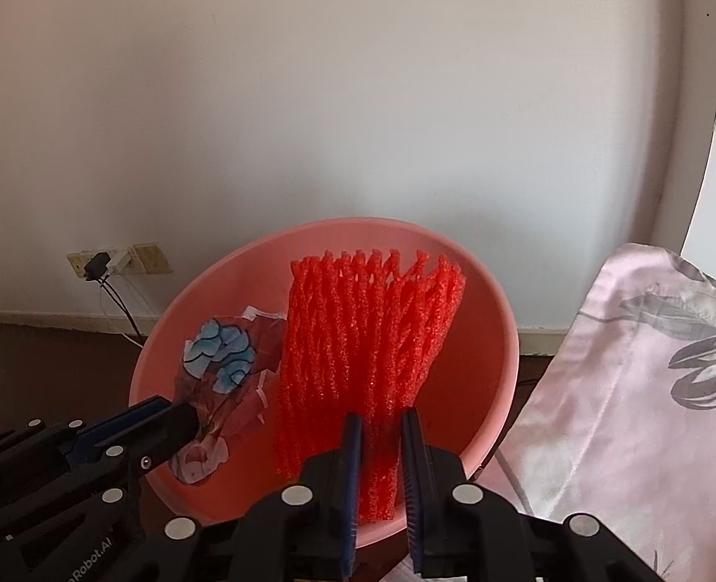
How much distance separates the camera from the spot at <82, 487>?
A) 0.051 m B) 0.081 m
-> B)
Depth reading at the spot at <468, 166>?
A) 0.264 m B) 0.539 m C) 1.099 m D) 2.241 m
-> B)
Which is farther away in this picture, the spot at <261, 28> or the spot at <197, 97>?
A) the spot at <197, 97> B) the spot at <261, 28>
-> A)
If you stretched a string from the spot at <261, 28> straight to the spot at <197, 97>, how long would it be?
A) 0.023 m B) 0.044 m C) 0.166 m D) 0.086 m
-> C)
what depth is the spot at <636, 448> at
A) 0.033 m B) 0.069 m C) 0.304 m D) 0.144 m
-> D)
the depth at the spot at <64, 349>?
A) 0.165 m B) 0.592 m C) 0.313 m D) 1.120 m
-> D)
